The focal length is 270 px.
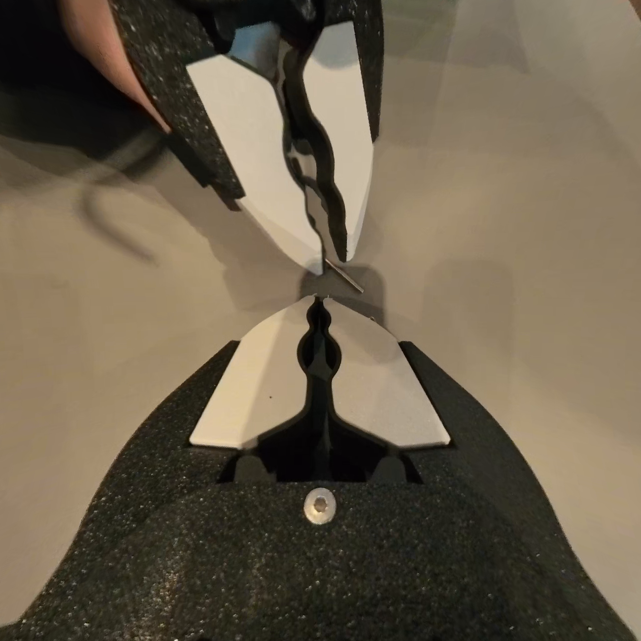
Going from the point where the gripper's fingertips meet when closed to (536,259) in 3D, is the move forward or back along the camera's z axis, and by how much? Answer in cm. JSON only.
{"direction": "forward", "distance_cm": 3.0}

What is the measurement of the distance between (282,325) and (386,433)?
55mm

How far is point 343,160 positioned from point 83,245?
140 mm

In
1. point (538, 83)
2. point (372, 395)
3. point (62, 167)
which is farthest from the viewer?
point (538, 83)

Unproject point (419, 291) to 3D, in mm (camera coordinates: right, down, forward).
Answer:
(58, -17, 157)

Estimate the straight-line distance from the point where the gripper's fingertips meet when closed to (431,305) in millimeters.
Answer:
65

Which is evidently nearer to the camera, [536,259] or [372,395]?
[372,395]

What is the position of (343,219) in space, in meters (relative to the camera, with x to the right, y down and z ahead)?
(0.011, -0.049, 0.131)

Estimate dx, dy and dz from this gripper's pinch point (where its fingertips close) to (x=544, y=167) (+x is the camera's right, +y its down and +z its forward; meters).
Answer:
(0.161, -0.101, 0.051)

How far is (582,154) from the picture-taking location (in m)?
0.201

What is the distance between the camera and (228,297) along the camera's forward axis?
14.3cm

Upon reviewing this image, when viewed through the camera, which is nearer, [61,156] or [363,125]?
[363,125]

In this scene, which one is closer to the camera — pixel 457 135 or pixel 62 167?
pixel 62 167

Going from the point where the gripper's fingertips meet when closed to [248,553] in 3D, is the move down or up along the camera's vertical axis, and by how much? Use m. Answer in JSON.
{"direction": "down", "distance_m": 0.047}

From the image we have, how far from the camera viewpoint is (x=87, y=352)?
12.8cm

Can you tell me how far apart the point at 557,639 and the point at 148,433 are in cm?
8.0

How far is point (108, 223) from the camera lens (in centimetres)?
14.6

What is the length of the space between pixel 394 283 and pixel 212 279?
0.335ft

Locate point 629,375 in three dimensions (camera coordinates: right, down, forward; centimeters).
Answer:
(18.2, 3.2, 15.9)

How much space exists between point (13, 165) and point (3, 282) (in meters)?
0.070

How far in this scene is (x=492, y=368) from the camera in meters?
0.150

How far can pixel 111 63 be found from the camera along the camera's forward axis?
0.348ft

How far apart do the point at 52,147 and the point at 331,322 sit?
0.627 ft

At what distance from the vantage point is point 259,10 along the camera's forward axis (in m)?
0.092

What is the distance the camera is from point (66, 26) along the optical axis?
112 millimetres

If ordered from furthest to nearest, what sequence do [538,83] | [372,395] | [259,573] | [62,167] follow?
1. [538,83]
2. [62,167]
3. [372,395]
4. [259,573]

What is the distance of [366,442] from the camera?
65mm
